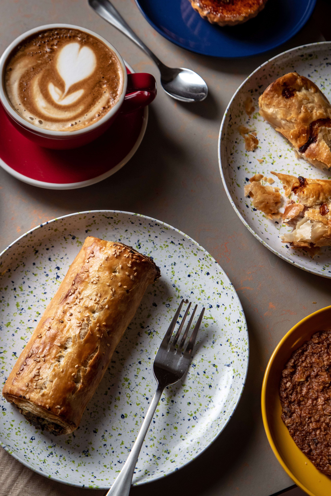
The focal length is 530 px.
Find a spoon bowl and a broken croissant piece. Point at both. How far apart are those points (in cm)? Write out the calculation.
Spoon bowl: pixel (184, 85), depth ≈ 46.1 cm
Broken croissant piece: pixel (263, 196), depth ≈ 44.5 cm
Difference across the image ≈ 11.9 cm
Depth difference = 46.1 - 44.5 = 1.6 cm
Total distance = √(difference across the image² + depth difference²) = √(11.9² + 1.6²) = 12.0 cm
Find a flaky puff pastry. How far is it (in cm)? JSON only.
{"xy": [78, 334], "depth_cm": 38.1}
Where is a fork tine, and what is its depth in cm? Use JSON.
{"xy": [193, 336], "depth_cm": 41.4}
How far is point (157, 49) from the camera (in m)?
0.475
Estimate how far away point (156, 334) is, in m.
0.423
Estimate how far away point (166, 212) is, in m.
0.448
